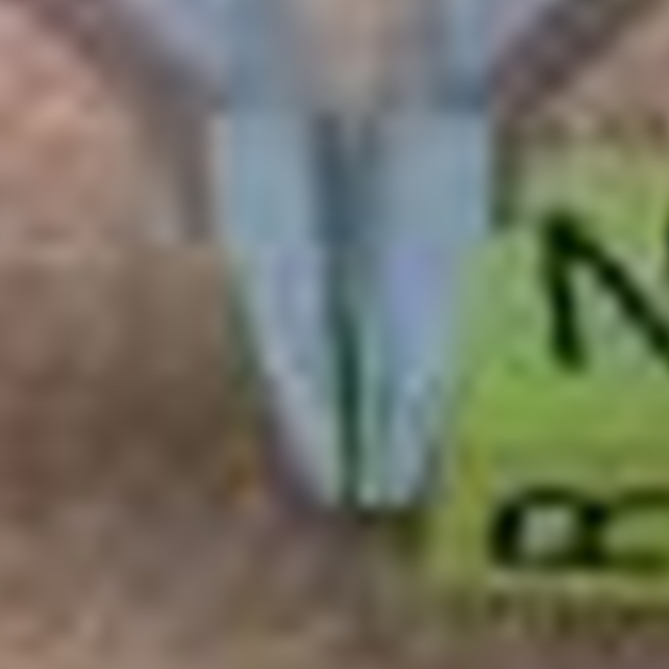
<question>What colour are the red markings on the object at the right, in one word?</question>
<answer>Black</answer>
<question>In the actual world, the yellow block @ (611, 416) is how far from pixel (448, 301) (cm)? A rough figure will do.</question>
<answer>4</answer>
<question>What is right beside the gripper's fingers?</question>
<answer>A lettered, yellow-green object</answer>
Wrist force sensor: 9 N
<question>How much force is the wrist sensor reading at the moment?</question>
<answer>9 N</answer>
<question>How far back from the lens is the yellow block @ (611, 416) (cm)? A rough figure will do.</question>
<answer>24</answer>
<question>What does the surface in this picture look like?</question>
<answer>A brownish, mottled surface</answer>
